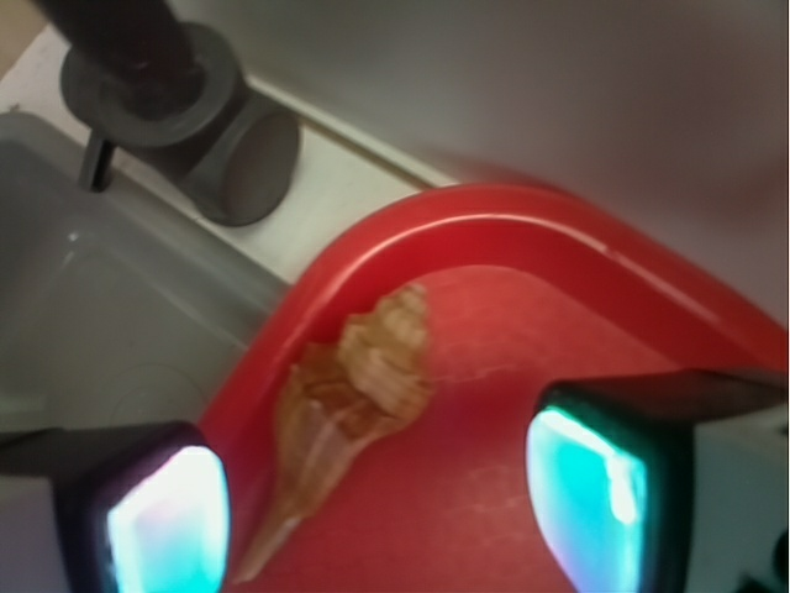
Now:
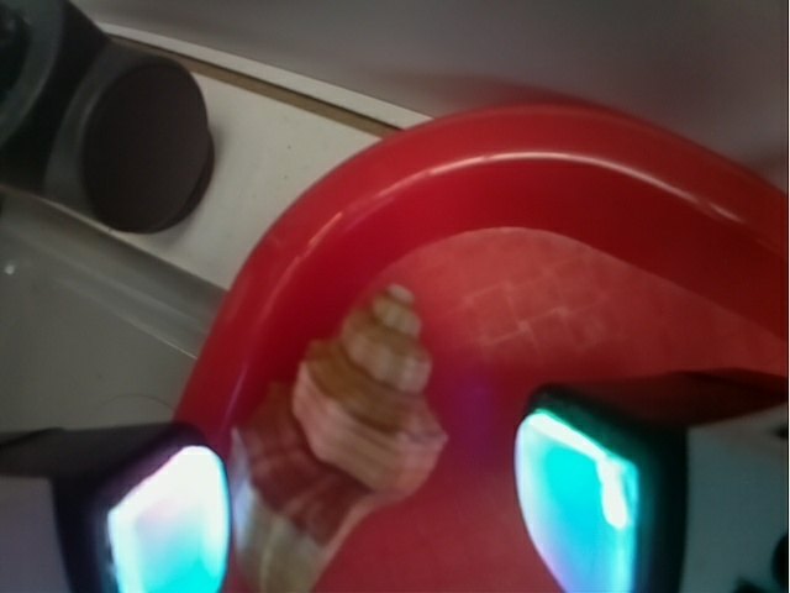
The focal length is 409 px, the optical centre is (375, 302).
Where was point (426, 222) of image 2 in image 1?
[446, 253]
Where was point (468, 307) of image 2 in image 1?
[466, 318]
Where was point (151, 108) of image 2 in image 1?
[271, 140]
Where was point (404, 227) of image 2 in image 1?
[430, 254]
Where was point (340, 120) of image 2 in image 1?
[391, 172]
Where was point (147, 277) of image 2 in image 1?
[223, 260]
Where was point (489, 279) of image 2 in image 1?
[484, 301]
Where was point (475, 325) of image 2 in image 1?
[470, 332]
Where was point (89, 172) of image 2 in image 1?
[224, 175]
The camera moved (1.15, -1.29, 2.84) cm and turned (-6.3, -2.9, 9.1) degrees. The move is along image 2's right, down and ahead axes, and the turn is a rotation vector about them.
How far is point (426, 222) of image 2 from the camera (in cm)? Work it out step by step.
In image 1: (446, 253)
Lens distortion: small
Corrected for the turn = (446, 253) rotated by (6.3, 2.9, -9.1) degrees = (457, 193)
Disparity in x = 457 - 426 = 31 px
Pixels from centre = 457 - 375 = 82 px
Depth = (focal length × move right - pixels from centre × move ahead) / disparity = (409 × 1.15 - 82 × 2.84) / 31 = (470.35 - 232.88) / 31 = 237.47 / 31 = 7.7 cm
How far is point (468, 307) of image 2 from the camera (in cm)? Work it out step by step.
In image 1: (466, 318)
Lens distortion: small
Corrected for the turn = (466, 318) rotated by (6.3, 2.9, -9.1) degrees = (486, 257)
Disparity in y = 257 - 307 = -50 px
Pixels from centre = 257 - 302 = -45 px
Depth = (focal length × move down - pixels from centre × move ahead) / disparity = (409 × (-1.29) - (-45) × 2.84) / (-50) = (-527.61 - (-127.8)) / (-50) = -399.81 / (-50) = 8.0 cm
